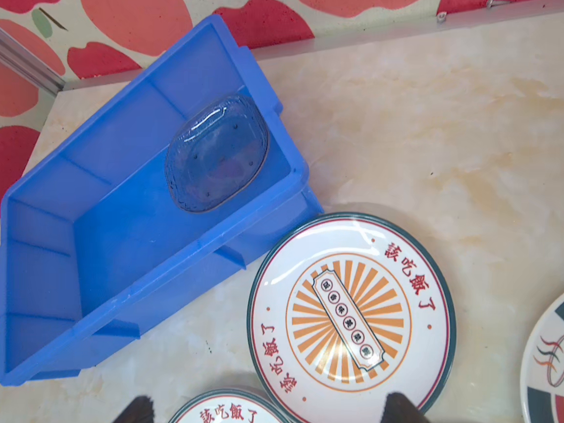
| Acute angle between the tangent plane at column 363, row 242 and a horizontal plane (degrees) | 20 |
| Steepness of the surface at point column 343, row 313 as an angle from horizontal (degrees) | 1 |
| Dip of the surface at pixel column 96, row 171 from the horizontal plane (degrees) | 86 |
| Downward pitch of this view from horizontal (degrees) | 58 |
